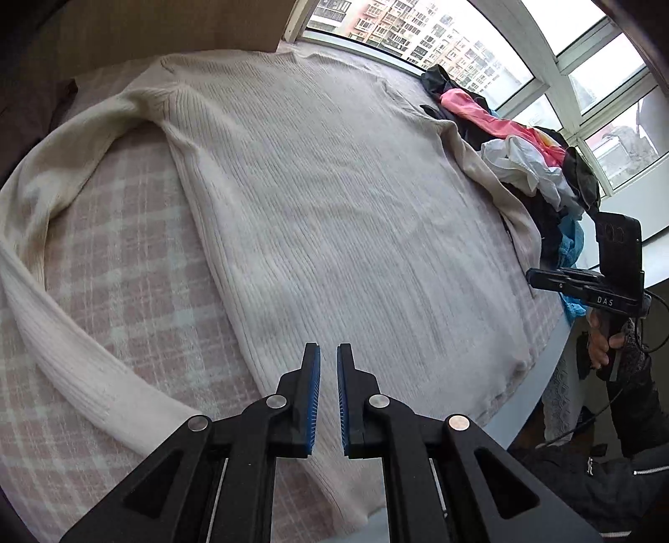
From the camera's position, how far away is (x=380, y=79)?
372 mm

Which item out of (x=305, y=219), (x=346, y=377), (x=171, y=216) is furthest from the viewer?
(x=305, y=219)

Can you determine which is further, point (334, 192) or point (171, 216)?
point (334, 192)

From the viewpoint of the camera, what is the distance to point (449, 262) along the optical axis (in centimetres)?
25.9

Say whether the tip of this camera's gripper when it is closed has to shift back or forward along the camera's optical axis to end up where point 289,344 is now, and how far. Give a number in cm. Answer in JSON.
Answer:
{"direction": "forward", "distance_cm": 3.3}

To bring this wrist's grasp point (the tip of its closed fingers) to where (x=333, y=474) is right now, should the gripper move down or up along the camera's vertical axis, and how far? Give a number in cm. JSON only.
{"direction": "down", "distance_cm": 9.5}

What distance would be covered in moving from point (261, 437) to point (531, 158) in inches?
20.61

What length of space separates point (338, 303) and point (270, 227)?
77 mm

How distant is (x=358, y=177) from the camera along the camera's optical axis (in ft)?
0.792

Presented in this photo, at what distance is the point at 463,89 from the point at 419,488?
75.8 cm

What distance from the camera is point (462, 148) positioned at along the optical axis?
1.129ft

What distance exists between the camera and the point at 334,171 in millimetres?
230

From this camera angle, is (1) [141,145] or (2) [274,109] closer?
(1) [141,145]

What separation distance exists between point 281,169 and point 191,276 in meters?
0.120

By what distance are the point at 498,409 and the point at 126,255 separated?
393mm

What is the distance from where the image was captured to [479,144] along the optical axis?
1.298 ft

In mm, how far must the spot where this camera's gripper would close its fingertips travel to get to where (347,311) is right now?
61

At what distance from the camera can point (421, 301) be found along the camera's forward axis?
223 millimetres

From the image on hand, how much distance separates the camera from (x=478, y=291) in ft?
0.882

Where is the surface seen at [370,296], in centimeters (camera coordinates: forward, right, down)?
(20.2, 3.1, 1.2)

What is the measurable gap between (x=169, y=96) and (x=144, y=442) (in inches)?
11.06

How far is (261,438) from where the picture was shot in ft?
0.198

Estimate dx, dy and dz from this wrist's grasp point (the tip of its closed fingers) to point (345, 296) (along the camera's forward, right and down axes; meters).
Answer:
(0.062, 0.011, -0.024)

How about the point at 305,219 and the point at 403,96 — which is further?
the point at 403,96

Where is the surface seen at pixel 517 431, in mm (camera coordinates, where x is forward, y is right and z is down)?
(239, 259, 208)

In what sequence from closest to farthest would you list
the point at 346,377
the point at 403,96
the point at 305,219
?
the point at 346,377 < the point at 305,219 < the point at 403,96

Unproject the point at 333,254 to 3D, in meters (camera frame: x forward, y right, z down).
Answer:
(0.199, 0.002, -0.022)
